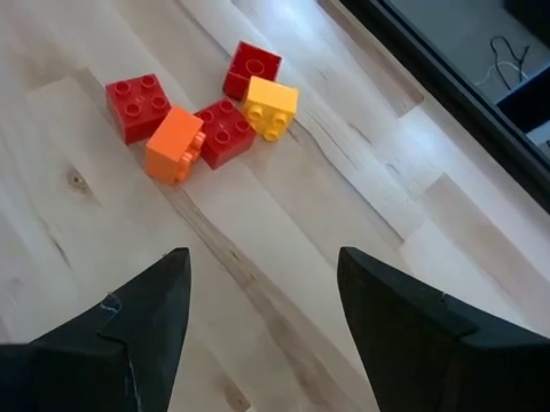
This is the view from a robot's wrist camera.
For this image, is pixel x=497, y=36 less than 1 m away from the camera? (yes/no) No.
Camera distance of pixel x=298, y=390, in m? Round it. 0.20
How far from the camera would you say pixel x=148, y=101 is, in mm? 216
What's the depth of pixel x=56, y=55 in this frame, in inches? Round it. 9
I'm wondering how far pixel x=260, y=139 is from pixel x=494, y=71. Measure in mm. 2005
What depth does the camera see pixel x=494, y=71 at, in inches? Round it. 73
